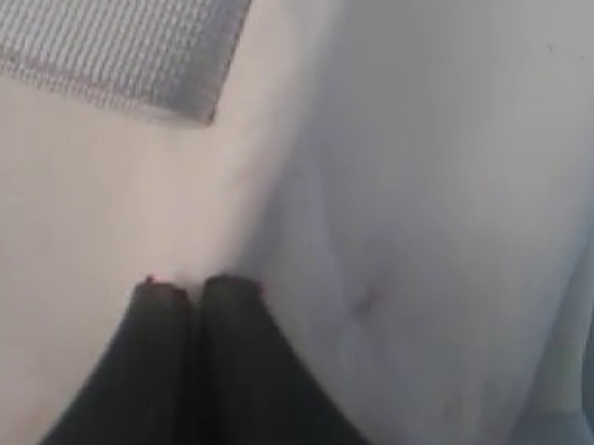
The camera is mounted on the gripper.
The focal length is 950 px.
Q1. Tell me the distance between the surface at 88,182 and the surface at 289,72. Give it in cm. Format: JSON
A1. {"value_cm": 3.1}

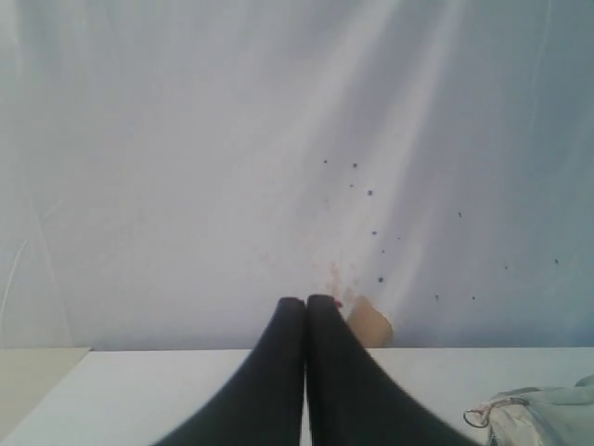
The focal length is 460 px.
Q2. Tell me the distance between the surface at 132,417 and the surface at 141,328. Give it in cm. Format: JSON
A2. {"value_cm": 25.2}

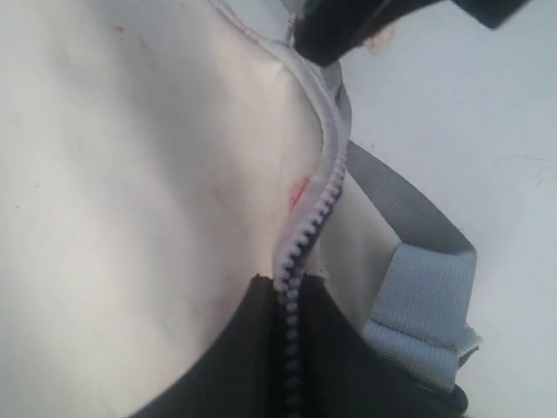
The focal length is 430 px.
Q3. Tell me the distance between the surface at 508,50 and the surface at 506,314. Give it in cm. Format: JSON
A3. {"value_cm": 20.5}

